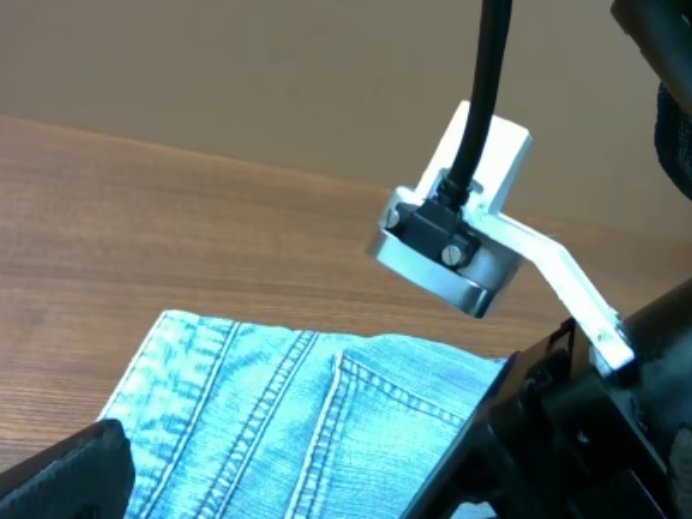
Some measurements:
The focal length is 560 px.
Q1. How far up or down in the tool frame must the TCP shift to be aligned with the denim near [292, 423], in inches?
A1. down by 4.7 inches

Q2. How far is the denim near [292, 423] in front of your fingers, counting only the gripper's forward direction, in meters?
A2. approx. 0.133 meters

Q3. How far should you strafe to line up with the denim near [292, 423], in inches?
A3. left by 2.2 inches

